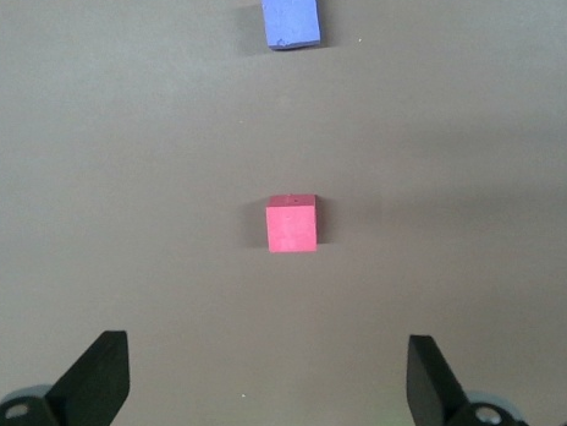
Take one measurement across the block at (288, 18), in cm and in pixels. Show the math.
Real span ≈ 6.0 cm
Endpoints: (265, 22), (317, 15)
Span in pixels = √((317 - 265)² + (22 - 15)²) = 52 px
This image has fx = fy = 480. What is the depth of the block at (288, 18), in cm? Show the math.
Distance from the camera = focal length · real span / span in pixels = 480 · 6.0 / 52 = 55.4 cm
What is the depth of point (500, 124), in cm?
61.1
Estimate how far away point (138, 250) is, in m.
0.666
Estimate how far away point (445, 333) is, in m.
0.673
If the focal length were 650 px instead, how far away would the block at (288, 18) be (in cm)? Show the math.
Distance from the camera = focal length · real span / span in pixels = 650 · 6.0 / 52 = 75.0 cm
